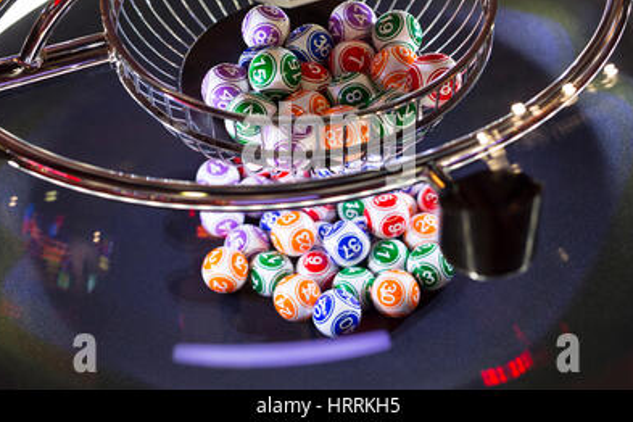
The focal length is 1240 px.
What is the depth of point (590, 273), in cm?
101.8
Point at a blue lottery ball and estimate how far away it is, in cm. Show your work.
Location: (337, 313)
Opposite edges: (316, 327), (356, 300)
Apparent size = √((356 - 316)² + (327 - 300)²) = 48 px
Physical size ≈ 4.0 cm
Depth = focal length · physical size / apparent size = 1240 · 4.0 / 48 = 103.3 cm
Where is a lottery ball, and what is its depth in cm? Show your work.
Location: (432, 76)
Opposite edges: (424, 55), (445, 102)
Apparent size = √((445 - 424)² + (102 - 55)²) = 51 px
Physical size ≈ 3.6 cm
Depth = focal length · physical size / apparent size = 1240 · 3.6 / 51 = 87.5 cm
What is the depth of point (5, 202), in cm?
109.7
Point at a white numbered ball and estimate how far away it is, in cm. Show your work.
Location: (274, 73)
Opposite edges: (248, 68), (300, 78)
Apparent size = √((300 - 248)² + (78 - 68)²) = 53 px
Physical size ≈ 4.0 cm
Depth = focal length · physical size / apparent size = 1240 · 4.0 / 53 = 93.6 cm
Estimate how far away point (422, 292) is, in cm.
104.8
